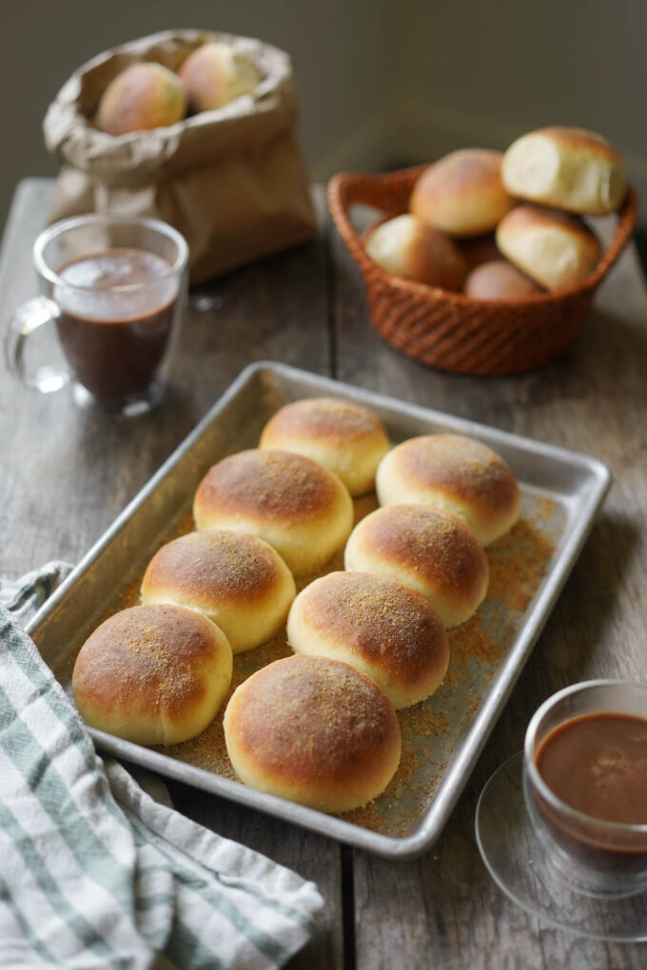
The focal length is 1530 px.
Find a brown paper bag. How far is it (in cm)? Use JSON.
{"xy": [189, 158], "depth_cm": 104.2}
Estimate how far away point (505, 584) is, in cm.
86.2
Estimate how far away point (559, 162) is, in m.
0.98
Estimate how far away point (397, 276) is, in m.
1.01
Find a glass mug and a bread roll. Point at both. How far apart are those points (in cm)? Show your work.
Glass mug: pixel (106, 310), depth ~ 94.8 cm
Bread roll: pixel (313, 733), depth ~ 73.3 cm
Difference in the image plane ~ 26.2 cm
Depth difference = 94.8 - 73.3 = 21.5 cm
Total distance = sqrt(difference in the image plane**2 + depth difference**2) = sqrt(26.2**2 + 21.5**2) = 33.9 cm
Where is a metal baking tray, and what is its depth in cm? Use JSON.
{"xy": [452, 705], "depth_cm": 79.5}
